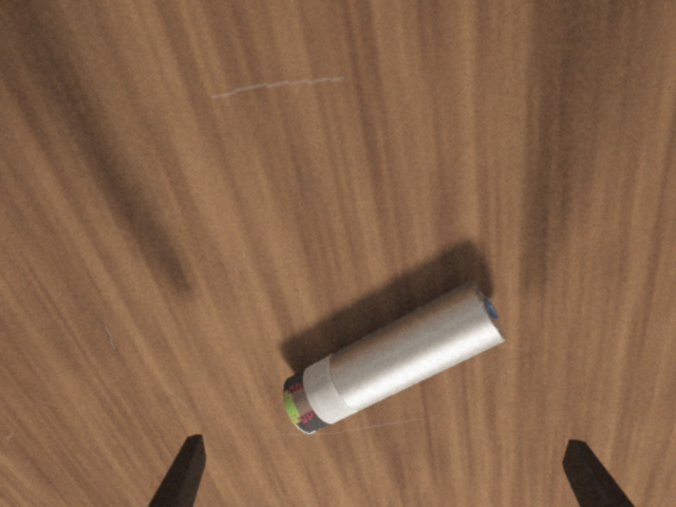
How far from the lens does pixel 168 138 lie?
4.52 inches

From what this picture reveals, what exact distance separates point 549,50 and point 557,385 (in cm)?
10.6

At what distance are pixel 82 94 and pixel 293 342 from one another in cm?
8.7

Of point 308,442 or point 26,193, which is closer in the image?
point 26,193

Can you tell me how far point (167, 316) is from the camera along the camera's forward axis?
143mm

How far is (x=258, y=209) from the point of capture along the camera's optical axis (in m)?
0.12

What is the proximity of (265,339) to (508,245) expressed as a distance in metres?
0.08

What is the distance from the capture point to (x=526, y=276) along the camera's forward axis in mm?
135

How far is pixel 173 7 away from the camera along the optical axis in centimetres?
10.0

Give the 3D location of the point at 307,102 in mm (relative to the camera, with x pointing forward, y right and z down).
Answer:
(110, -7, -35)

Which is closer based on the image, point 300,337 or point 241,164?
point 241,164

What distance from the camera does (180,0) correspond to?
99 millimetres

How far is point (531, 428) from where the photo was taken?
16.8cm

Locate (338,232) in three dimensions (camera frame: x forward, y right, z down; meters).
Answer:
(0.128, 0.000, -0.006)

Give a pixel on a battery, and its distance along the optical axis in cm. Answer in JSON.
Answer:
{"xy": [393, 358], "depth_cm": 12.9}

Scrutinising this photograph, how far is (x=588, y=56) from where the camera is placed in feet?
0.34

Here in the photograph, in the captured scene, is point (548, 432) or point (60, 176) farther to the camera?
point (548, 432)

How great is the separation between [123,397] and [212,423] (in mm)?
31
